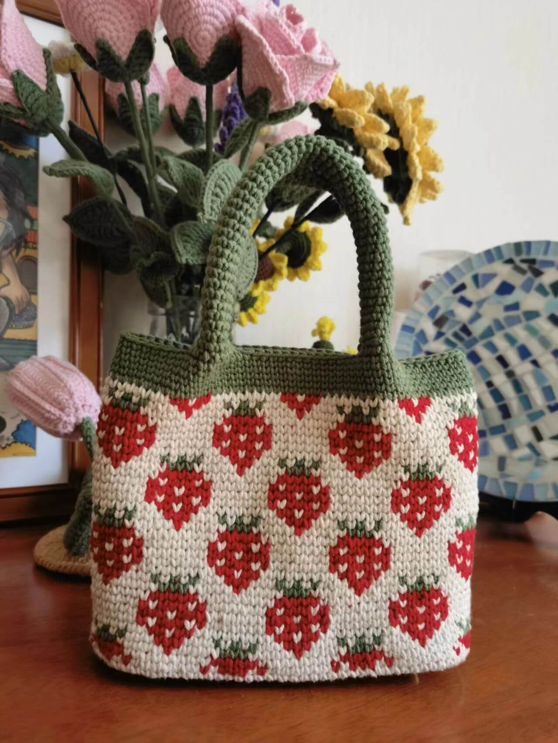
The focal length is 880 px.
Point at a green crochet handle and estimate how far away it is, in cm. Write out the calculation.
Position in the image: (243, 214)
Edge pixels: (198, 339), (367, 185)
Span in pixels = sqrt((367 - 198)^2 + (339 - 185)^2) = 229 px
Actual span ≈ 13.1 cm
Distance from the camera = focal length * actual span / span in pixels = 880 * 13.1 / 229 = 50.3 cm
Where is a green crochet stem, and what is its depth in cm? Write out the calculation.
Position in the image: (144, 152)
Edge pixels: (127, 82), (161, 225)
Span in pixels = sqrt((161 - 127)^2 + (225 - 82)^2) = 147 px
Actual span ≈ 10.3 cm
Distance from the camera = focal length * actual span / span in pixels = 880 * 10.3 / 147 = 61.7 cm
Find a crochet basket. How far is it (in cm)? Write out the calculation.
Position in the image: (284, 482)
Edge pixels: (262, 679), (325, 140)
Span in pixels = sqrt((325 - 262)^2 + (679 - 140)^2) = 543 px
Actual span ≈ 30.8 cm
Distance from the camera = focal length * actual span / span in pixels = 880 * 30.8 / 543 = 49.9 cm
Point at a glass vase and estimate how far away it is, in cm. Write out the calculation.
Position in the image: (177, 318)
Edge pixels: (149, 325), (201, 315)
Span in pixels = sqrt((201 - 149)^2 + (325 - 315)^2) = 53 px
Actual span ≈ 4.0 cm
Distance from the camera = focal length * actual span / span in pixels = 880 * 4.0 / 53 = 66.4 cm
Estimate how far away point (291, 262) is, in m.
0.734
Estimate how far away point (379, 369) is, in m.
0.506
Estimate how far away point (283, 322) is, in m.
0.865
